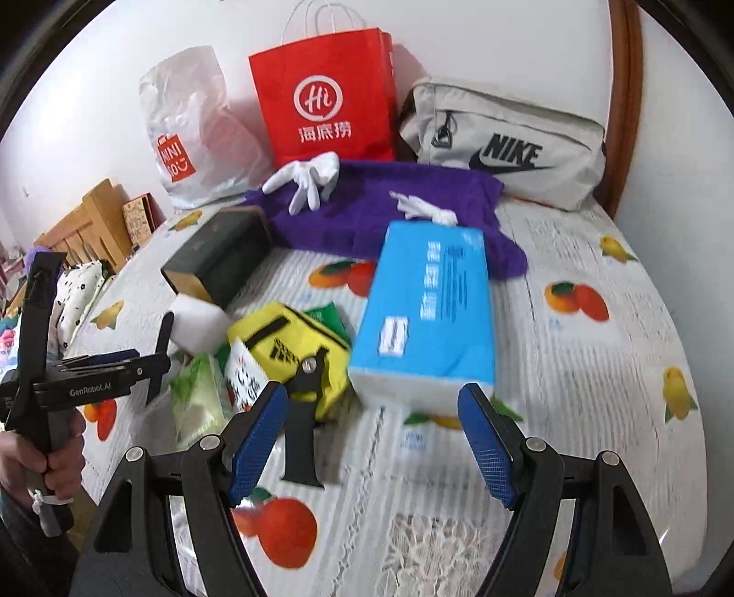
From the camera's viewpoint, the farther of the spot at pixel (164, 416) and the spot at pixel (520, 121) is the spot at pixel (520, 121).
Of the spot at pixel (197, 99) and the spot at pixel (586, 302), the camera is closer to the spot at pixel (586, 302).
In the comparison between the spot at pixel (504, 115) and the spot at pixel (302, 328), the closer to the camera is the spot at pixel (302, 328).
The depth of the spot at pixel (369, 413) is 7.7 inches.
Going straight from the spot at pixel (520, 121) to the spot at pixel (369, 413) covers 17.6 inches.
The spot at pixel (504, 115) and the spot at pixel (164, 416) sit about 22.5 inches from each other.
